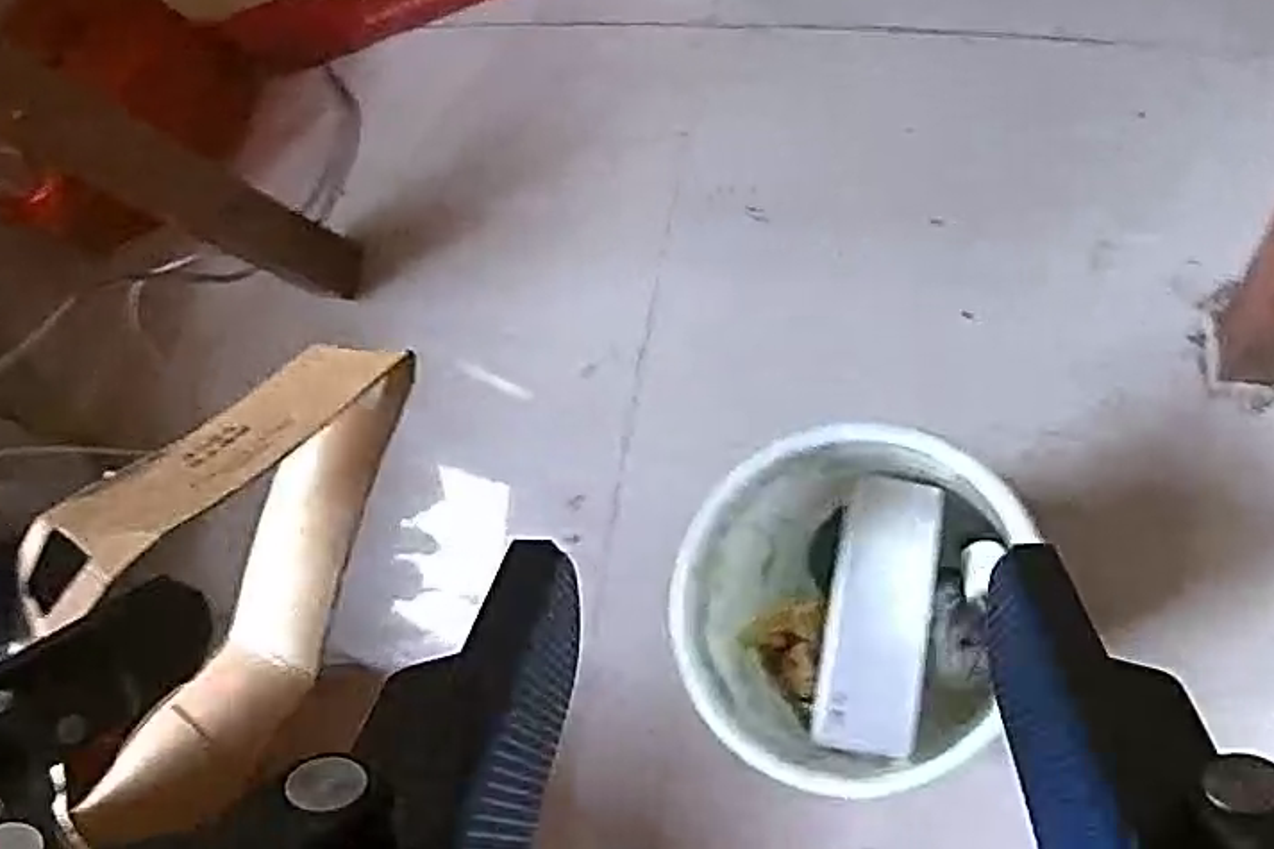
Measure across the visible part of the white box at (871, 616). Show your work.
True size ≈ 5.6 cm
Opposite edges: (826, 611), (935, 623)
Apparent size = √((935 - 826)² + (623 - 611)²) = 110 px
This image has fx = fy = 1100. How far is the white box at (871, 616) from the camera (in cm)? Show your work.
Distance = focal length · true size / apparent size = 1100 · 5.6 / 110 = 56.0 cm
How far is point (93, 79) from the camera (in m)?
0.755
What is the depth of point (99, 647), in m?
0.150
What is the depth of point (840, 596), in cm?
55.3
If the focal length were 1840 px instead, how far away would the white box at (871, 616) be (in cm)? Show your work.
Distance = focal length · true size / apparent size = 1840 · 5.6 / 110 = 93.7 cm
